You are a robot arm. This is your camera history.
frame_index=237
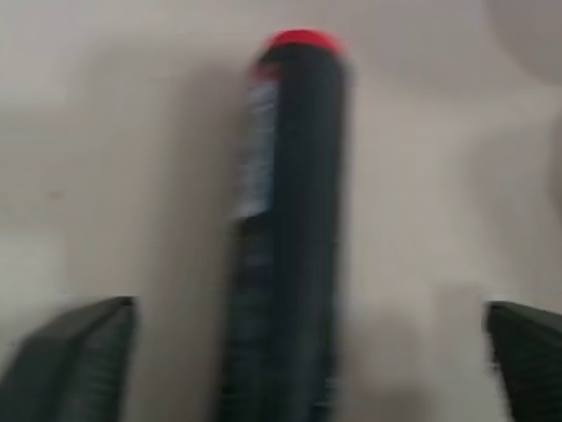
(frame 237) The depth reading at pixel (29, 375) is 7.1 centimeters.
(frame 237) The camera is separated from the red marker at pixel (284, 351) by 9.4 centimeters.
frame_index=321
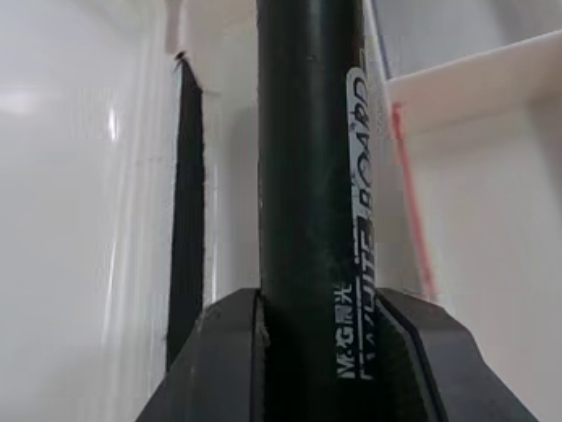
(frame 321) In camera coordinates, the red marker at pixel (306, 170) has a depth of 10.0 centimeters.
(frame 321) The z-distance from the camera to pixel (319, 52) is 10.8 centimeters.
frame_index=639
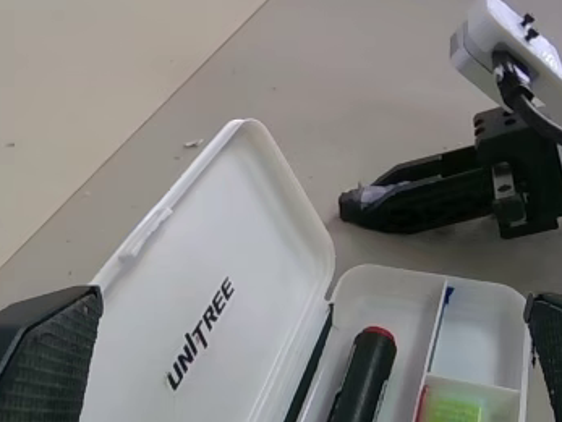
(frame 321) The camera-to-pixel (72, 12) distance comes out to 15.8 centimeters.
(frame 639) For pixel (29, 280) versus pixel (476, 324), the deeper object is pixel (29, 280).
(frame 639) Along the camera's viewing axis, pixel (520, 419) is 24.1 centimeters out.
